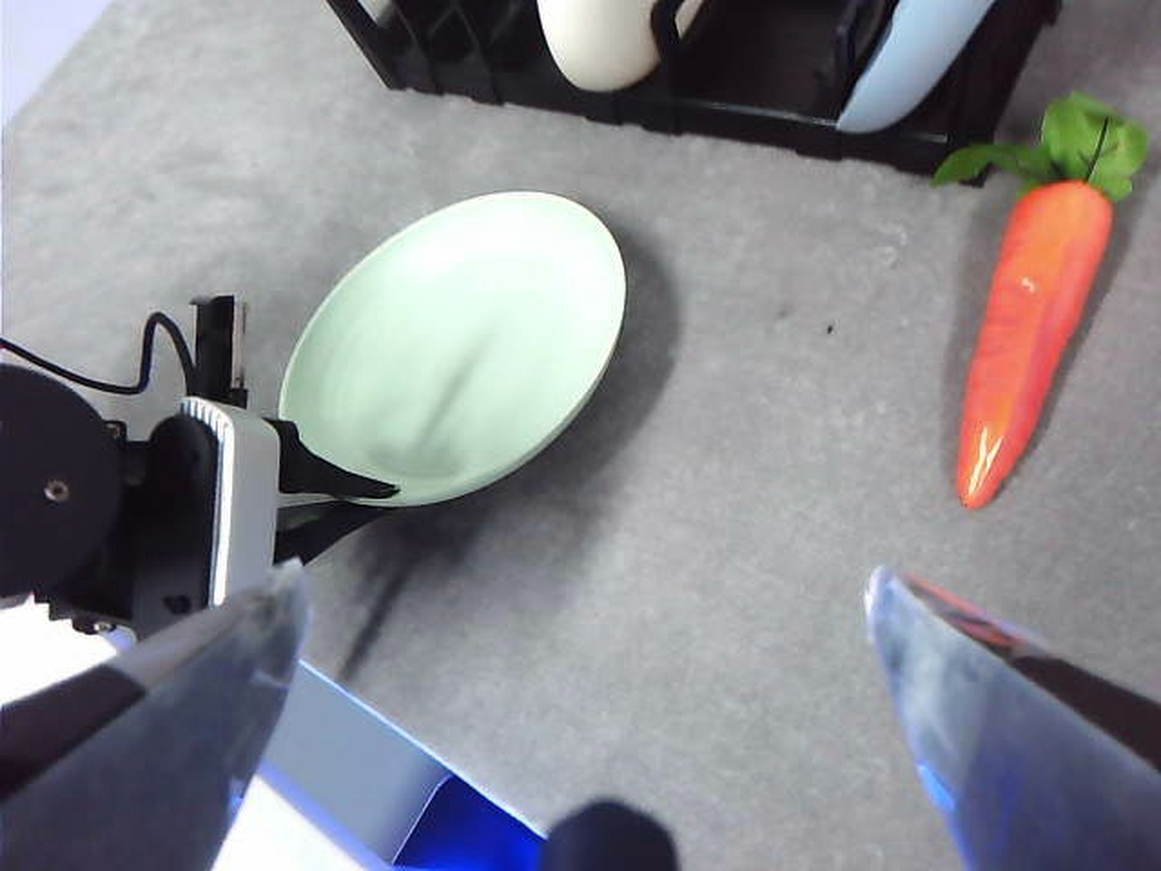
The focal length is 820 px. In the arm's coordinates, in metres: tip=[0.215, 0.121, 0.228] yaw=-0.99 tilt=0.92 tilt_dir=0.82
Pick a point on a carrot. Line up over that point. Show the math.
Carrot: at (1025, 327)
Spot straight below the gripper: (752, 769)
Offset right in the image ≈ 0.124 m
Offset up in the image ≈ 0.153 m
Image right, in the arm's axes = (cos(yaw), sin(yaw)) = (cos(-0.99), sin(-0.99)) = (0.549, -0.836)
Image up, in the arm's axes = (-sin(yaw), cos(yaw)) = (0.836, 0.549)
Move = offset right * image right + offset up * image up = 0.124 * (0.549, -0.836) + 0.153 * (0.836, 0.549) = (0.196, -0.020) m
Goal = tip + move = (0.215, 0.121) + (0.196, -0.020) = (0.411, 0.101) m
Length of the move = sqrt(0.196^2 + (-0.020)^2) = 0.197 m
Lined up before the move (within 0.02 m)? 0.197 >= 0.02, so no
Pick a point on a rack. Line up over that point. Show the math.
Rack: at (726, 100)
Spot straight below the gripper: (752, 769)
Offset right in the image ≈ 0.018 m (measured parallel to the ground, though from here the point appears left of the landing spot)
Offset up in the image ≈ 0.326 m
Image right, in the arm's axes = (cos(yaw), sin(yaw)) = (cos(-0.99), sin(-0.99)) = (0.549, -0.836)
Image up, in the arm's axes = (-sin(yaw), cos(yaw)) = (0.836, 0.549)
Move = offset right * image right + offset up * image up = 0.018 * (0.549, -0.836) + 0.326 * (0.836, 0.549) = (0.282, 0.164) m
Goal = tip + move = (0.215, 0.121) + (0.282, 0.164) = (0.497, 0.285) m
Length of the move = sqrt(0.282^2 + 0.164^2) = 0.326 m
Lined up before the move (within 0.02 m)? 0.326 >= 0.02, so no
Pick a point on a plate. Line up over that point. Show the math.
Plate: at (463, 347)
Spot straight below the gripper: (752, 769)
Offset right in the image ≈ -0.138 m
Offset up in the image ≈ 0.218 m
Image right, in the arm's axes = (cos(yaw), sin(yaw)) = (cos(-0.99), sin(-0.99)) = (0.549, -0.836)
Image up, in the arm's axes = (-sin(yaw), cos(yaw)) = (0.836, 0.549)
Move = offset right * image right + offset up * image up = -0.138 * (0.549, -0.836) + 0.218 * (0.836, 0.549) = (0.106, 0.235) m
Goal = tip + move = (0.215, 0.121) + (0.106, 0.235) = (0.321, 0.356) m
Length of the move = sqrt(0.106^2 + 0.235^2) = 0.258 m
Lined up before the move (within 0.02 m)? 0.258 >= 0.02, so no
